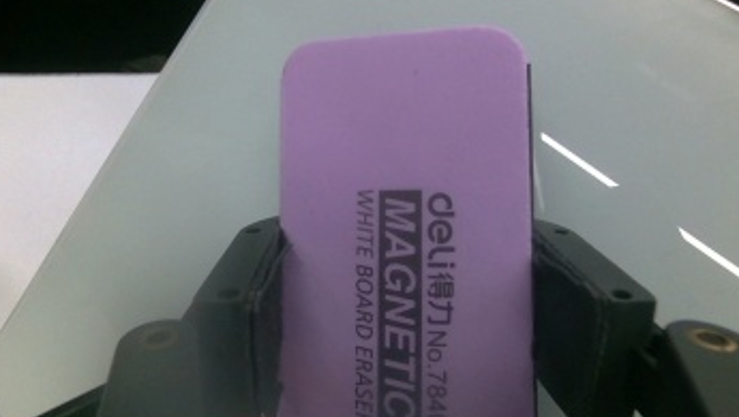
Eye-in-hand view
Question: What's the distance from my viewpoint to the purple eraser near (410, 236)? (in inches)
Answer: 3.4

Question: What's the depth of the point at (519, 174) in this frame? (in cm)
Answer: 8.3

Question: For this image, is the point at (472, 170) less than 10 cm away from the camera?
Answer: Yes.

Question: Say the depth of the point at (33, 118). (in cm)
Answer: 37.6

